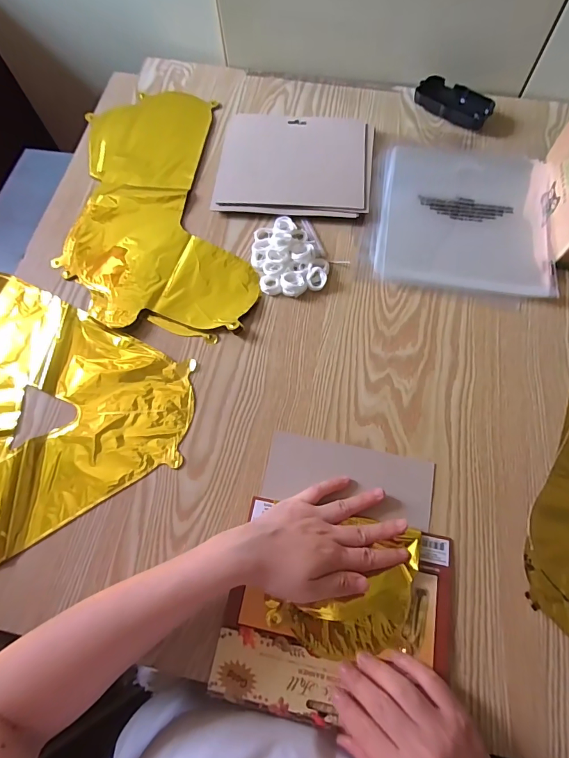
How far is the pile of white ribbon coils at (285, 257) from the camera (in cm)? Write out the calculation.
Edge pixels: (288, 216), (288, 297)
Actual span ≈ 9.8 cm
Span in the image = 297 − 216 = 81 px
Focal length ≈ 400 px
Distance from the camera = focal length × actual span ÷ span in the image = 400 × 9.8 ÷ 81 = 48.4 cm
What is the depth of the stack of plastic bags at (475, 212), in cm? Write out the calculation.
Edge pixels: (372, 214), (550, 214)
Actual span ≈ 22.8 cm
Span in the image = 550 − 372 = 178 px
Distance from the camera = focal length × actual span ÷ span in the image = 400 × 22.8 ÷ 178 = 51.2 cm
